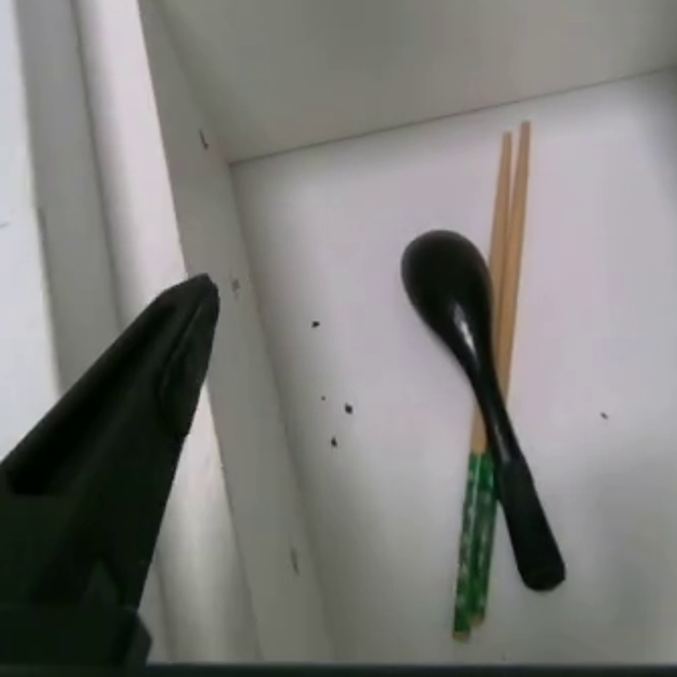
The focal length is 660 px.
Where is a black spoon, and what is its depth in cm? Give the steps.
Location: (445, 271)
Opposite edges: (427, 232), (565, 576)
Span in pixels = √((565 - 427)² + (576 - 232)²) = 371 px
Physical span ≈ 15.8 cm
Depth = focal length × physical span / span in pixels = 660 × 15.8 / 371 = 28.1 cm
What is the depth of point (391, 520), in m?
0.273
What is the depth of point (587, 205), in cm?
31.9
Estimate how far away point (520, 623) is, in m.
0.261
